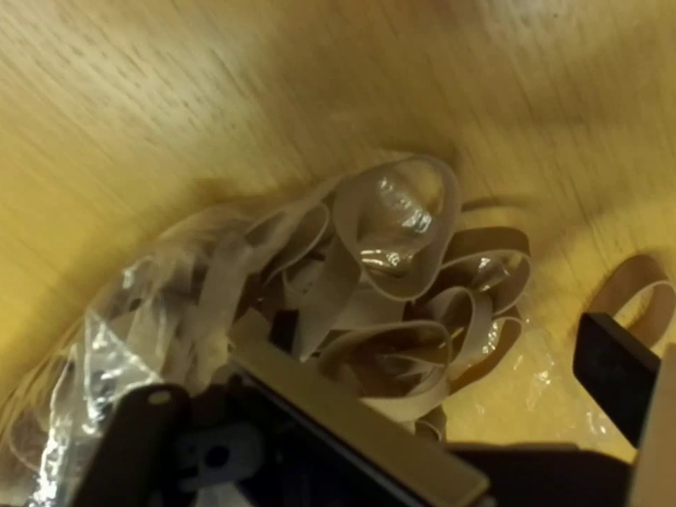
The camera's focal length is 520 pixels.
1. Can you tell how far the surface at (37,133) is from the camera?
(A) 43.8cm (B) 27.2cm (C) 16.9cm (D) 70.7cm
(C)
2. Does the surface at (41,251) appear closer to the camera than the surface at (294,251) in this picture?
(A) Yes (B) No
(B)
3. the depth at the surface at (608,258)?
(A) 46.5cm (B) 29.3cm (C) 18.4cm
(C)
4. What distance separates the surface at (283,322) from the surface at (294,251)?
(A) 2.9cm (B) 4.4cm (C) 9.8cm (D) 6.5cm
(A)
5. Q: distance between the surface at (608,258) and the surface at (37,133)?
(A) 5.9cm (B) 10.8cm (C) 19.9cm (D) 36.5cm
(C)
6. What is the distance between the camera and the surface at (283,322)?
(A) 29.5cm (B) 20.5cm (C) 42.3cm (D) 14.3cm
(D)
